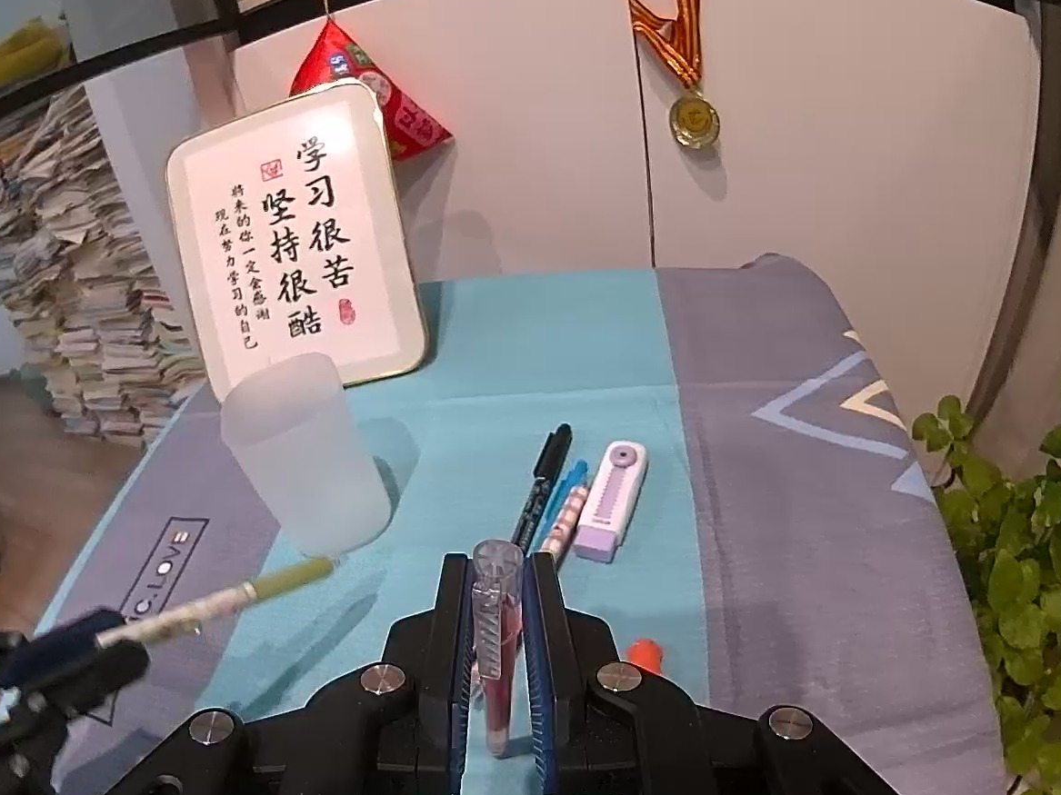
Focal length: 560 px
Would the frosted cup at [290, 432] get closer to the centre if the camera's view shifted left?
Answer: yes
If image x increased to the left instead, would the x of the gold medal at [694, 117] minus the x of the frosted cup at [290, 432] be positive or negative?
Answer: negative
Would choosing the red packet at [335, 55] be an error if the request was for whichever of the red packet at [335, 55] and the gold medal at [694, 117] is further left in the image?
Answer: no
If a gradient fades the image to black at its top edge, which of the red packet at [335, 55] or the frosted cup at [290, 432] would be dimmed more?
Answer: the red packet
